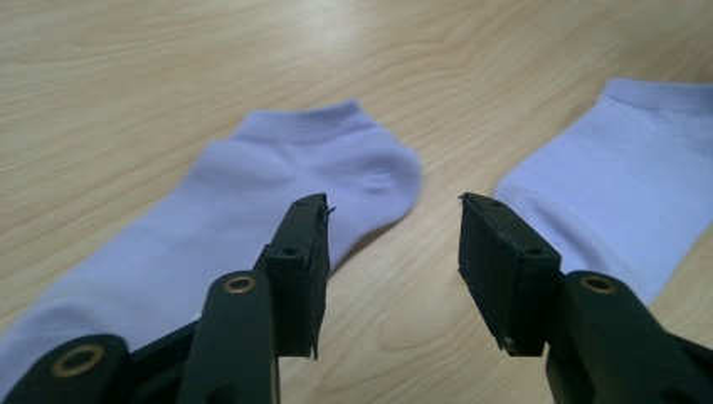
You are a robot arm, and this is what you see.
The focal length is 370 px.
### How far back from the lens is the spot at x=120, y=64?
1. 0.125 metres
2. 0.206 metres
2.

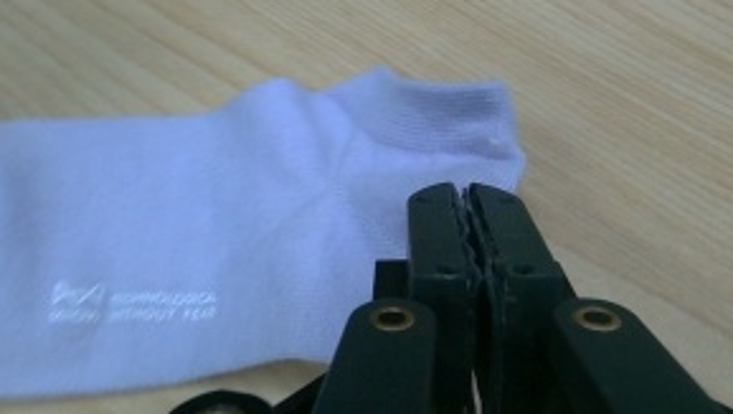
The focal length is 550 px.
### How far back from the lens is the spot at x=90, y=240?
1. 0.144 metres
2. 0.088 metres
1.

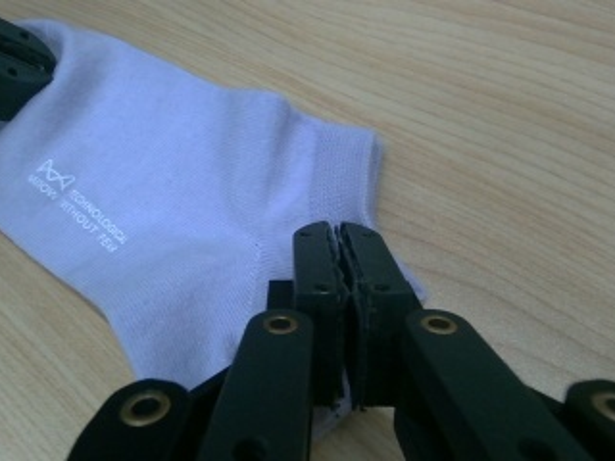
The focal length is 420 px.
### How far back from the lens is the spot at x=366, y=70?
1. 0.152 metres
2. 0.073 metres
1.

